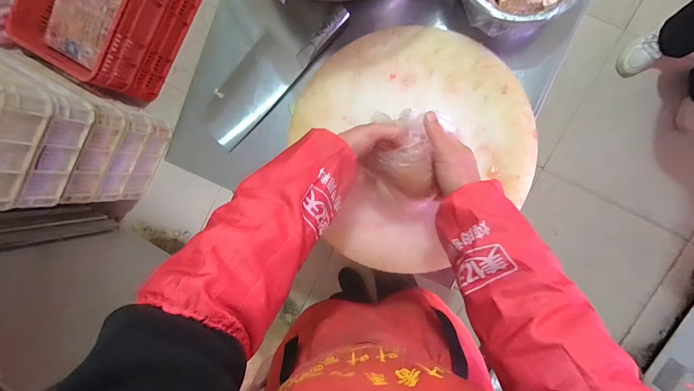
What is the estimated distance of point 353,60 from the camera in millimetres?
540

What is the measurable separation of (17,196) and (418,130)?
1251mm

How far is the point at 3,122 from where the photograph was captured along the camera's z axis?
87.9cm

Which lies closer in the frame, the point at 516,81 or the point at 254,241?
the point at 254,241

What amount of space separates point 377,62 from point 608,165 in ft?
4.037

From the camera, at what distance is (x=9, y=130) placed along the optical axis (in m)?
0.896

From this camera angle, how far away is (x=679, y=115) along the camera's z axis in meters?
1.206

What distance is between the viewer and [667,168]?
4.183 ft

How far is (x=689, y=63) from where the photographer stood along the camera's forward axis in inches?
45.01

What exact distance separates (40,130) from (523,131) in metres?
1.307

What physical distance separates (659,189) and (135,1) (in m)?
2.145

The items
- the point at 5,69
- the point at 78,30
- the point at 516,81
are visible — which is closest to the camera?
the point at 516,81

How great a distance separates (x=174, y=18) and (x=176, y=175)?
2.305 ft

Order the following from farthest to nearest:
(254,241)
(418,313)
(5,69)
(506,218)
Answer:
(5,69), (418,313), (506,218), (254,241)

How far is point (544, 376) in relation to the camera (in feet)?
0.957

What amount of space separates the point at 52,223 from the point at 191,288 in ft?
3.605

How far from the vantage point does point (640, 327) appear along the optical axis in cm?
122.2

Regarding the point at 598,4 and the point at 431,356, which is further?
the point at 598,4

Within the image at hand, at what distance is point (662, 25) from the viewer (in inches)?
44.00

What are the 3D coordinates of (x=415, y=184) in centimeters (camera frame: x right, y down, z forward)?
(9.7, -1.6, 45.5)

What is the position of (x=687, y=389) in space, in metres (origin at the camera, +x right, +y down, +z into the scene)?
(1.142, 0.652, 1.072)

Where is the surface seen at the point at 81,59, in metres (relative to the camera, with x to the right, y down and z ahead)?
(-1.107, -0.565, 1.330)

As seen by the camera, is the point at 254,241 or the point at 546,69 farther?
the point at 546,69
